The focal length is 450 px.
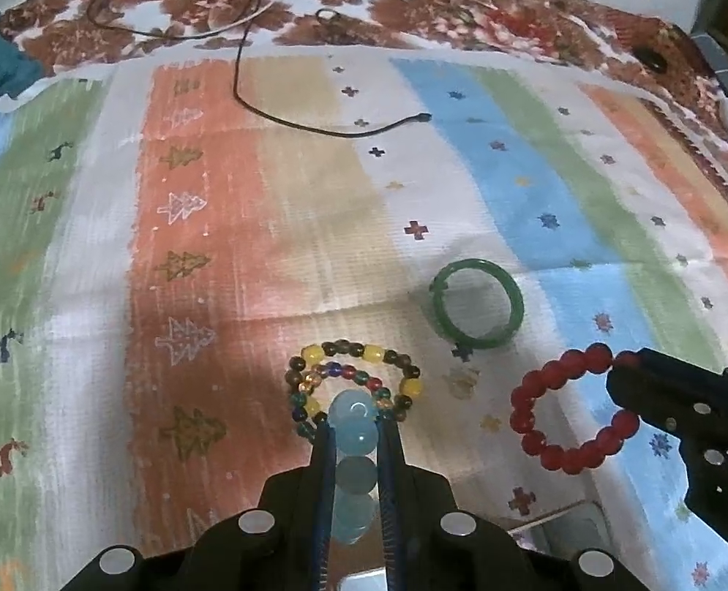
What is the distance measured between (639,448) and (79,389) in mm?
406

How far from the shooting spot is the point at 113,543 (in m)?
0.197

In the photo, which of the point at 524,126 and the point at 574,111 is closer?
the point at 524,126

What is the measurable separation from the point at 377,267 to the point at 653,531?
29.5 centimetres

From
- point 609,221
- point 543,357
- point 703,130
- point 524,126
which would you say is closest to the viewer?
point 543,357

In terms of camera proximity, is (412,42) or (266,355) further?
(412,42)

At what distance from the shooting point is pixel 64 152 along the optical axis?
1.248ft

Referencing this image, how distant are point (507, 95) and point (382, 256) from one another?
0.386m

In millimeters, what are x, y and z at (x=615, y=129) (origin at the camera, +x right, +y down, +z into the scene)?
(393, -268, 594)

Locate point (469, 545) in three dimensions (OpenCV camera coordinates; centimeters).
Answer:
(1.9, 4.3, 6.8)

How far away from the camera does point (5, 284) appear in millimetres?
281

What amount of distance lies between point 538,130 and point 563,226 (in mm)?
189

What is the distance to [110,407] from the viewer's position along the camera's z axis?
0.246 metres

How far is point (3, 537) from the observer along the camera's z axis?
18.0cm

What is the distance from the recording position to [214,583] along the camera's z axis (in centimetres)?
5.7

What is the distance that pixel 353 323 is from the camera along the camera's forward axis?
31.6 cm

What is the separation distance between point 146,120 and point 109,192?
0.381 ft

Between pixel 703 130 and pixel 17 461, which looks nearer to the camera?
pixel 17 461

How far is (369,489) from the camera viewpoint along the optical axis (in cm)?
11.8

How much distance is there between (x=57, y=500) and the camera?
0.205 meters

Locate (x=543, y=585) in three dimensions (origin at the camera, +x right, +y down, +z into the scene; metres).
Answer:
(0.032, 0.050, 0.062)

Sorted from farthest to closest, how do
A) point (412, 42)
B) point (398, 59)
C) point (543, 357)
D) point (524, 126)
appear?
point (412, 42)
point (398, 59)
point (524, 126)
point (543, 357)

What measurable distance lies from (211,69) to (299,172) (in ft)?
0.786
